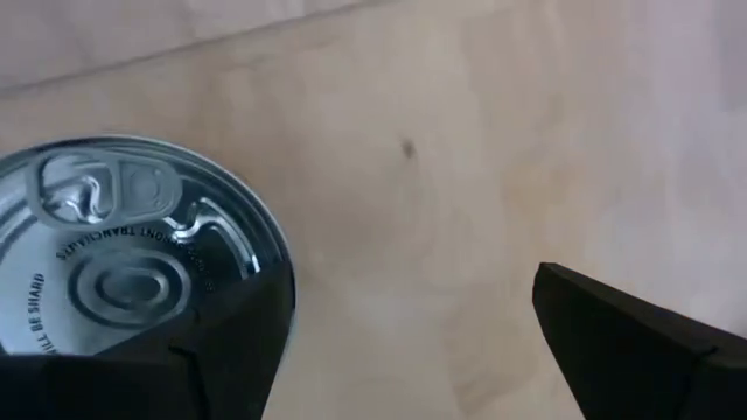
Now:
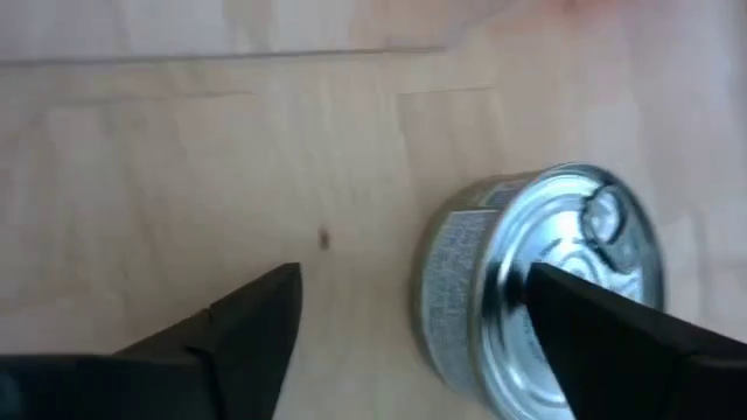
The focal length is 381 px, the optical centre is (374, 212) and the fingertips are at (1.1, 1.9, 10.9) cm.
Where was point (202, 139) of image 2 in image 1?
[313, 82]
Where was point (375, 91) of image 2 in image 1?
[441, 20]
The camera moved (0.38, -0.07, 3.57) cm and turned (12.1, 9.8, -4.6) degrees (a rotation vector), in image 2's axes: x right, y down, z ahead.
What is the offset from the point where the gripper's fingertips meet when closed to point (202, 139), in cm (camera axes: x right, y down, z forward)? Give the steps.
Same point in image 1: (313, 82)
Lens distortion: small
Without the rotation = (313, 82) rotated by (-12.1, -9.8, 4.6) degrees = (256, 157)
Parallax in x = 256 - 202 = 54 px
Pixels from centre = 256 - 374 = -118 px
Depth = (focal length × move right - pixels from centre × move ahead) / parallax = (381 × 0.38 - (-118) × 3.57) / 54 = (144.78 - (-421.26)) / 54 = 566.04 / 54 = 10.5 cm
Right of the camera = (x - centre x) × depth / focal length = (202 - 374) × 10.5 / 381 = -4.7 cm
Down from the camera = (y - centre y) × depth / focal length = (139 - 212) × 10.5 / 381 = -2.0 cm
Offset = (right, down, depth) - fingertips = (-4.7, -2.0, 10.5) - (1.1, 1.9, 10.9) = (-5.8, -3.9, -0.4) cm
Between the fingers? no
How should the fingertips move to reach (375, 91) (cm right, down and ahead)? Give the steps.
Same point in image 1: (441, 20)
Lens distortion: small
Without the rotation = (441, 20) rotated by (-12.1, -9.8, 4.6) degrees = (383, 118)
Parallax in y = 118 - 91 = 27 px
Pixels from centre = 118 - 212 = -94 px
Depth = (focal length × move down - pixels from centre × move ahead) / parallax = (381 × (-0.07) - (-94) × 3.57) / 27 = (-26.67 - (-335.58)) / 27 = 308.91 / 27 = 11.4 cm
Right of the camera = (x - centre x) × depth / focal length = (375 - 374) × 11.4 / 381 = 0.0 cm
Down from the camera = (y - centre y) × depth / focal length = (91 - 212) × 11.4 / 381 = -3.6 cm
Offset = (right, down, depth) - fingertips = (0.0, -3.6, 11.4) - (1.1, 1.9, 10.9) = (-1.1, -5.5, 0.5) cm
Between the fingers? no
